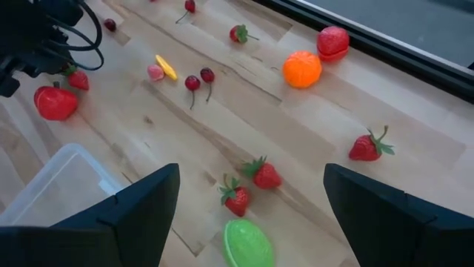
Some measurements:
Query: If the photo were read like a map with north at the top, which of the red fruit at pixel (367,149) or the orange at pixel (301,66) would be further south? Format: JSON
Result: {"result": "the red fruit"}
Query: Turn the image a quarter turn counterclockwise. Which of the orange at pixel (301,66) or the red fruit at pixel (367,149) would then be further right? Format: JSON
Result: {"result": "the red fruit"}
